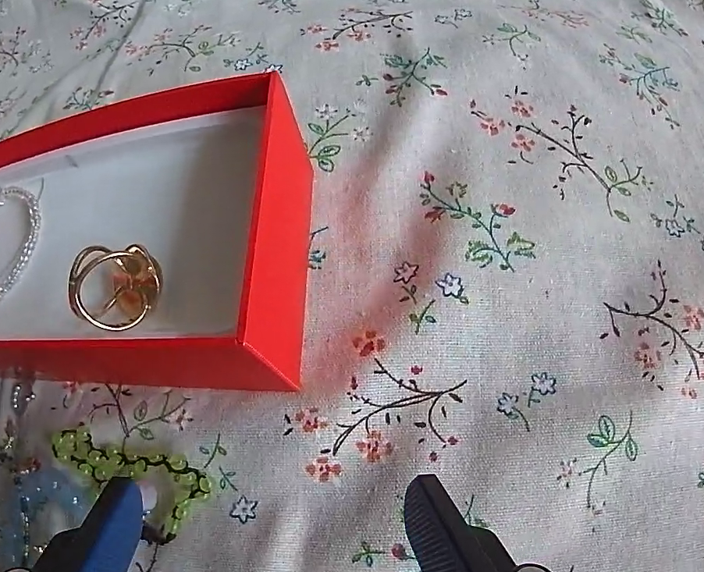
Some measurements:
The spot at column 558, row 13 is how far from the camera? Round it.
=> 9 inches
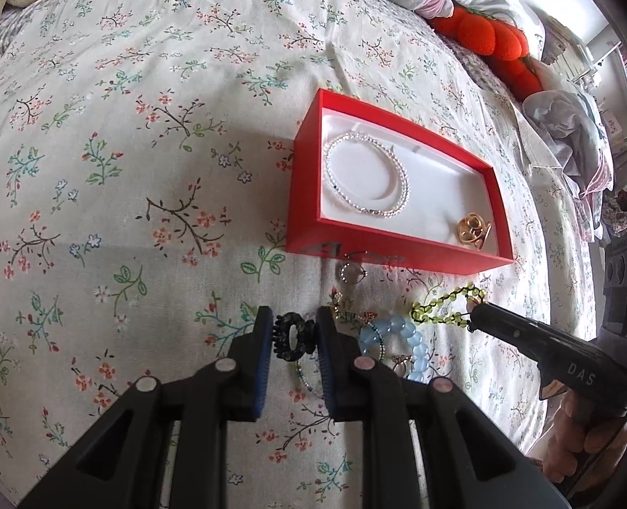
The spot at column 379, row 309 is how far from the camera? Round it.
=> 7 inches
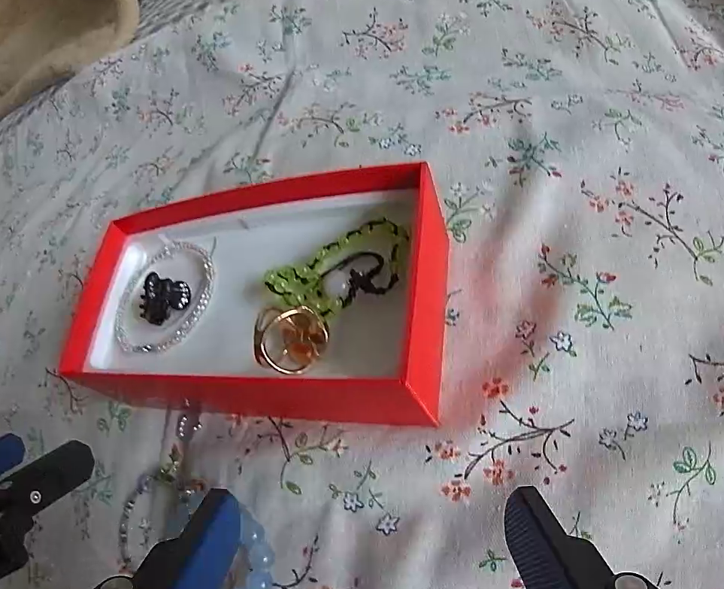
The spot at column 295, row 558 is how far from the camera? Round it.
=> 7 inches
